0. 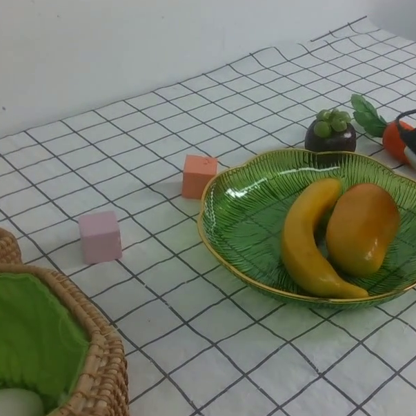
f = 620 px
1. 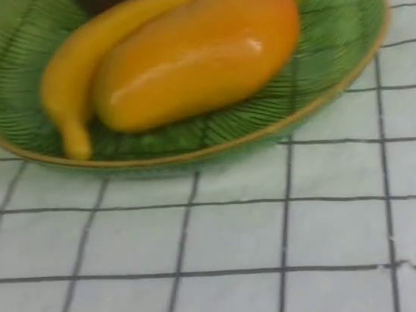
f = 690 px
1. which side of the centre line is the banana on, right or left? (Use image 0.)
right
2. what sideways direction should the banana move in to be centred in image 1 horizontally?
right
